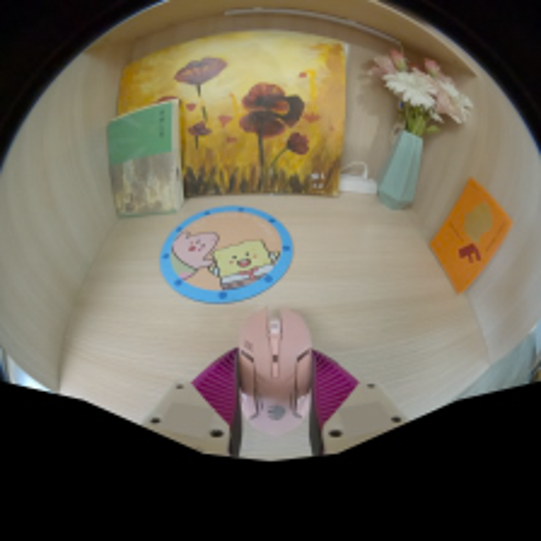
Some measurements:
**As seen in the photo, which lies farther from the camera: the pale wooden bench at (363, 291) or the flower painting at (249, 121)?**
the flower painting

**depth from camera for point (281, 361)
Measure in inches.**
~5.1 inches

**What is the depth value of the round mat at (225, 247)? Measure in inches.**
~12.9 inches

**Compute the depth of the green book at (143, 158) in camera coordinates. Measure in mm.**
~317 millimeters

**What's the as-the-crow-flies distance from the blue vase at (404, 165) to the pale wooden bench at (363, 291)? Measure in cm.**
~30.2 centimeters

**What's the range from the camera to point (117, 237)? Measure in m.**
~0.347 meters

